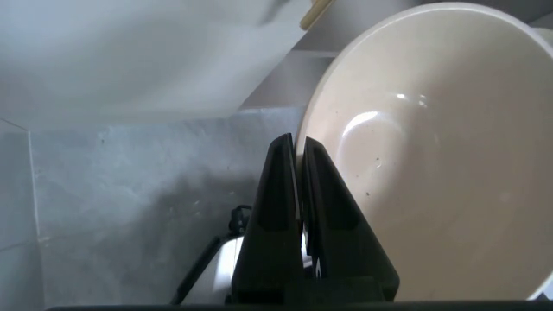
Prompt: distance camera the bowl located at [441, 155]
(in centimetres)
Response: 16.5 centimeters

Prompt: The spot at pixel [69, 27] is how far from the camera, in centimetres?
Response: 22.6 centimeters

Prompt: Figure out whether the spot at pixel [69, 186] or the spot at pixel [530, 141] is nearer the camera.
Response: the spot at pixel [530, 141]

